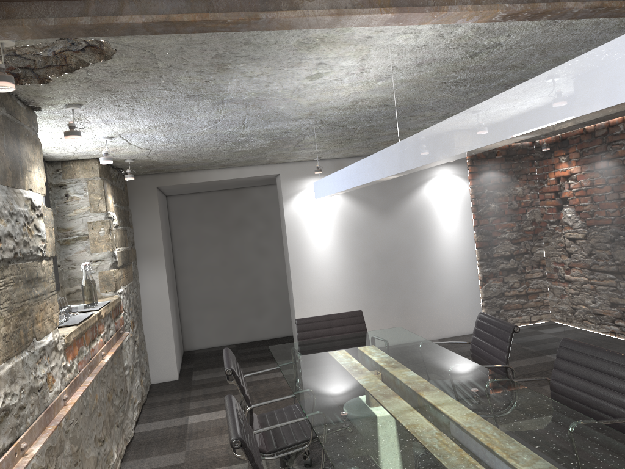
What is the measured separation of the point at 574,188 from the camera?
4.49 m

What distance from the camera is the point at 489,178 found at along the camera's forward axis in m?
5.78

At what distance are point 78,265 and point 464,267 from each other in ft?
13.5

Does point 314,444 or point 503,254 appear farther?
point 503,254

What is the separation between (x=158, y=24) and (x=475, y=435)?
1.62 m

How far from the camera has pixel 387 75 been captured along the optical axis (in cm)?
263

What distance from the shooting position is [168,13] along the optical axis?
1500mm

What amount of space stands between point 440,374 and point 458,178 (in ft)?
13.3

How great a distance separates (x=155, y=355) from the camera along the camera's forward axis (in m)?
5.58

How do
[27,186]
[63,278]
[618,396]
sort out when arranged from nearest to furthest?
[618,396], [27,186], [63,278]

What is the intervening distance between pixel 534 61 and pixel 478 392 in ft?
5.31

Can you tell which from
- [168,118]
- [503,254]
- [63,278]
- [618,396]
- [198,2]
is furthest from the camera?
[503,254]

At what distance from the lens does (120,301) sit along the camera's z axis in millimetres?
4179

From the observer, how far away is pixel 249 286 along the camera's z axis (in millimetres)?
7127

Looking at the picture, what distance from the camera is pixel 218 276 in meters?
7.05

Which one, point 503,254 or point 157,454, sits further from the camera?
point 503,254

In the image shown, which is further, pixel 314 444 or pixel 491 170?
pixel 491 170

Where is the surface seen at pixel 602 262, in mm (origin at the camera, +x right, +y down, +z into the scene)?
(2285, 219, 4270)

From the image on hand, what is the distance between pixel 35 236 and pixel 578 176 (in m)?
4.00

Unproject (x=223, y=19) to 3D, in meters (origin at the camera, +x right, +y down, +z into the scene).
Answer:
(-0.24, -0.59, 1.49)

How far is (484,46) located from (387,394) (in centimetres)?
155

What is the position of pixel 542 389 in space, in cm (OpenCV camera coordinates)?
(179, 120, 420)

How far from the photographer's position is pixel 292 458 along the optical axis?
2665 millimetres
